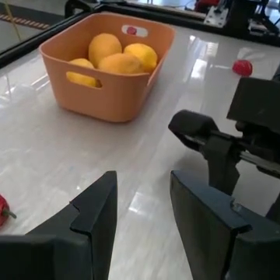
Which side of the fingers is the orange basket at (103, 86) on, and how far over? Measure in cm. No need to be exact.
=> Laterally, the orange basket at (103, 86) lies away from the gripper tips by 3 centimeters left.
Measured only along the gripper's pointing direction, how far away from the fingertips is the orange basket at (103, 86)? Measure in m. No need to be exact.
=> The approach depth from the fingertips to the orange basket at (103, 86) is about 0.21 meters.
